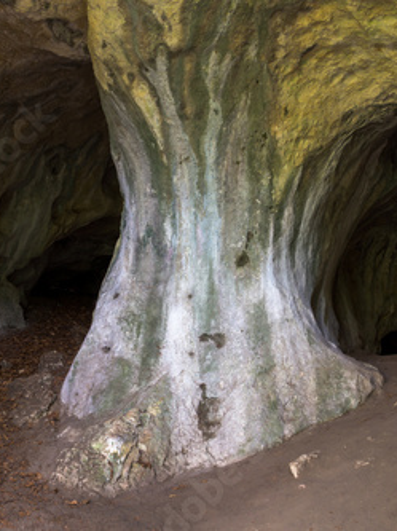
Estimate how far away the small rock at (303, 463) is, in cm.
637.9
